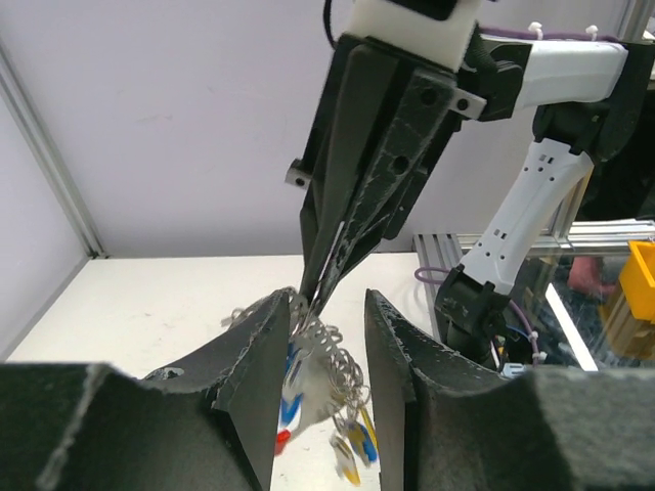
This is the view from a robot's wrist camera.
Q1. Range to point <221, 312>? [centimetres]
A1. 71 cm

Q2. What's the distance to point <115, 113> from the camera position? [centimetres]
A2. 72 cm

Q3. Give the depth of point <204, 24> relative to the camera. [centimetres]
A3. 62 cm

